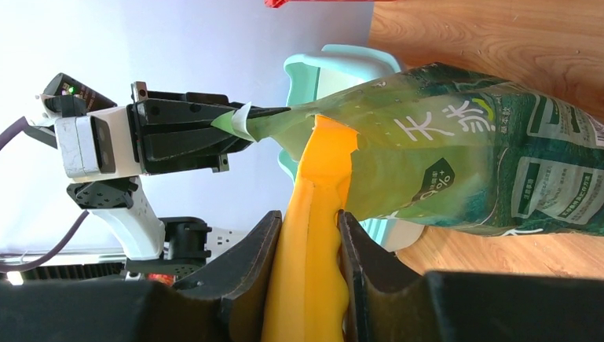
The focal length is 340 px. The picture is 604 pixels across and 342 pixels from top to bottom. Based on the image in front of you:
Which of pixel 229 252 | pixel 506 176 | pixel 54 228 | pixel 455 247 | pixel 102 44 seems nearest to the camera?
pixel 229 252

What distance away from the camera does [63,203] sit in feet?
2.905

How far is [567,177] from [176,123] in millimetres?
301

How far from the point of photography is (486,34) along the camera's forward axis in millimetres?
402

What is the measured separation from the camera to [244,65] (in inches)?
31.53

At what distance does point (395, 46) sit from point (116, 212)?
21.49 inches

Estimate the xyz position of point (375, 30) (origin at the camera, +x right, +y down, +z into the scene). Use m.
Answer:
(0.160, -0.303, 0.725)

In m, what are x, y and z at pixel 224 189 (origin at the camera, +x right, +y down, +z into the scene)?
(-0.217, 0.053, 0.949)

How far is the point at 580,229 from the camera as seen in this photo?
0.249m

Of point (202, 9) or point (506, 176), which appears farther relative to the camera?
point (202, 9)

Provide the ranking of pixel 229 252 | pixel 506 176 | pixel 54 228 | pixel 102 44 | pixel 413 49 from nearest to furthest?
pixel 229 252, pixel 506 176, pixel 413 49, pixel 102 44, pixel 54 228

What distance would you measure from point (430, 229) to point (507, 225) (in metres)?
0.291

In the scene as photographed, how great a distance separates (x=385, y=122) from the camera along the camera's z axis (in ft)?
0.655

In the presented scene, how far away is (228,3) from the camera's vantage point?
0.735m

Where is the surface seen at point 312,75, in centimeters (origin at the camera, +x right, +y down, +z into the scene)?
(2.7, -22.9, 81.5)

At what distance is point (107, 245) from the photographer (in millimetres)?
993

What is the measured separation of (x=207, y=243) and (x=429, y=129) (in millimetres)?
520

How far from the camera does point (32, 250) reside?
3.080 feet

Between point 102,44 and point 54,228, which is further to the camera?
point 54,228

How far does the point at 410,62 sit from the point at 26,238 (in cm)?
106.4

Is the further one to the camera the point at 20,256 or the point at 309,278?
the point at 20,256

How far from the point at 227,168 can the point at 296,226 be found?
0.255 metres

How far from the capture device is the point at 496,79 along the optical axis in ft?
0.873
